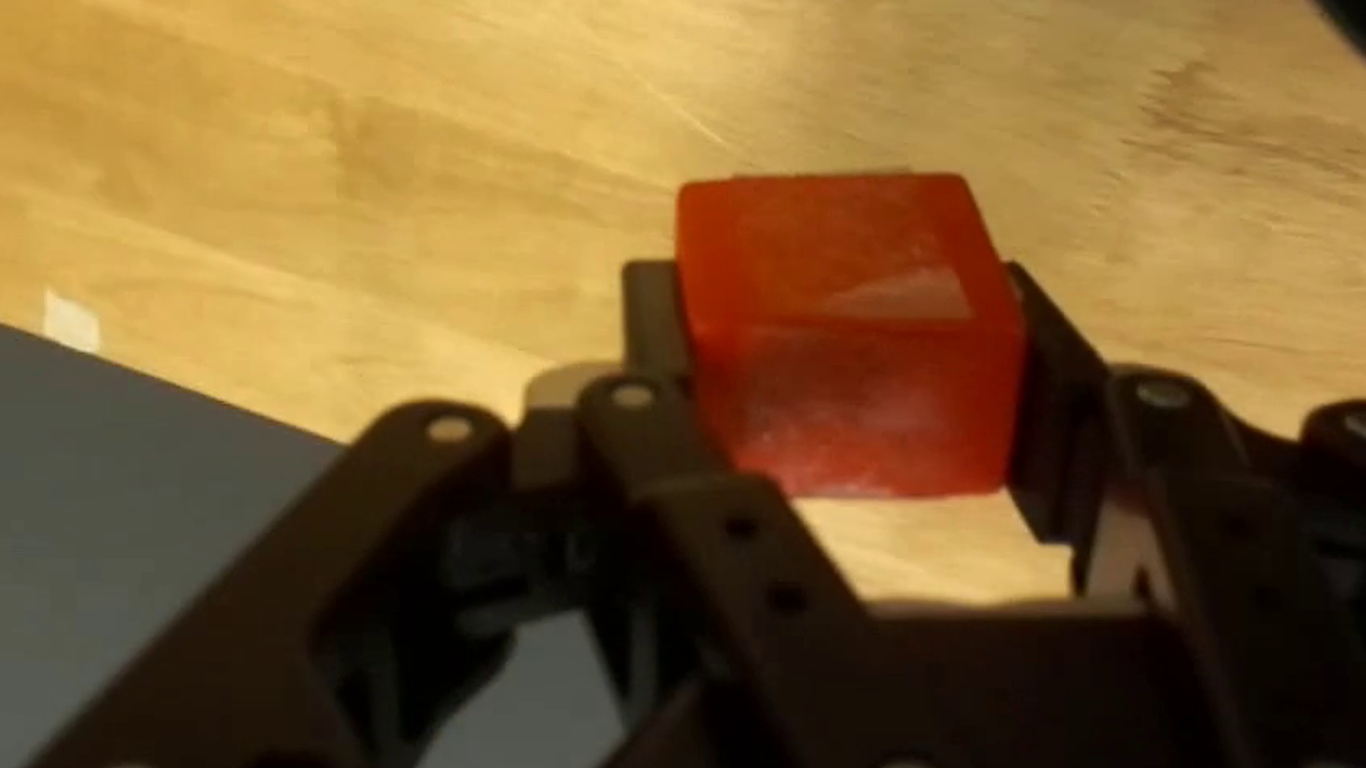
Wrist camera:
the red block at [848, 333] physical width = 4cm.
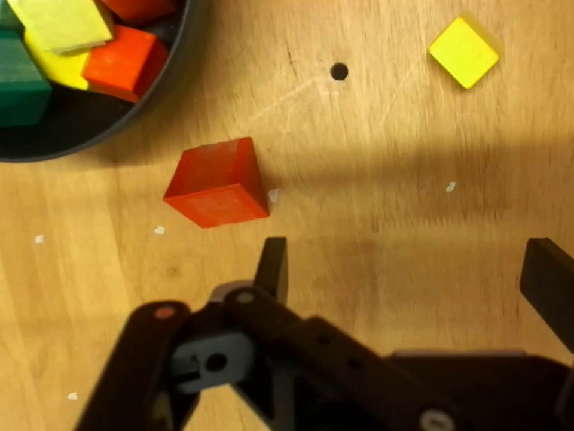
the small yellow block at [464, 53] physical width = 3cm.
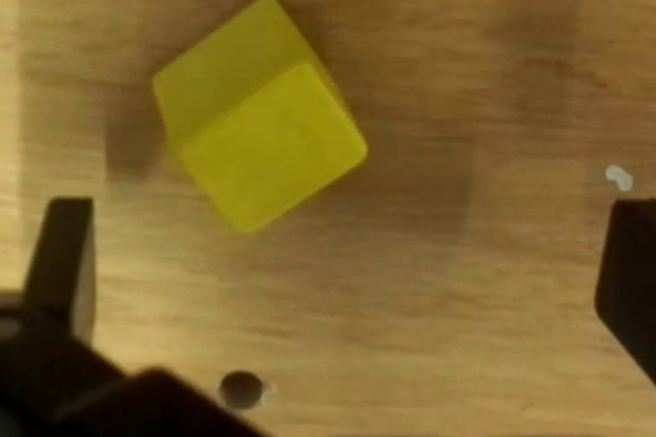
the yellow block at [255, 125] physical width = 3cm.
